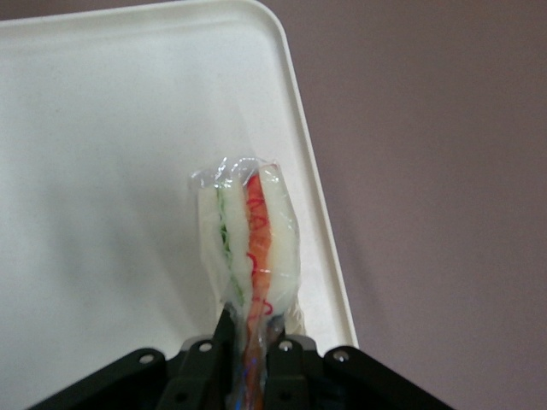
Pixel (458,198) is further than pixel (116,302) by how much? about 4.2 centimetres
How far into the scene is pixel (253,124), counting from the camera? about 22.7 centimetres
Report the depth value at pixel (285,172). about 22.7 centimetres
In the actual world, pixel (154,33) is how far from pixel (458,198)? about 24.8 centimetres
What depth does the camera see pixel (354,37) at? about 24.5 centimetres
Tell me the distance from the camera to pixel (474,322). about 24.0 centimetres
